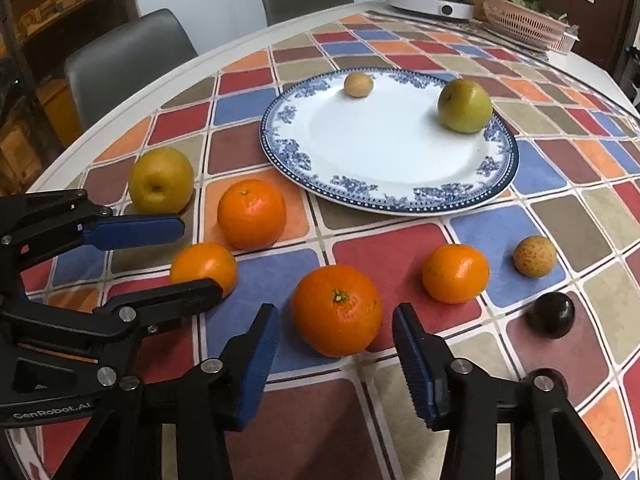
Looking at the picture, what's the actual width of the larger orange at pixel <335, 302>?
=> 3.7 cm
Of the yellowish fruit at pixel <161, 182> and the blue-patterned plate, which has the smaller depth?
=> the yellowish fruit
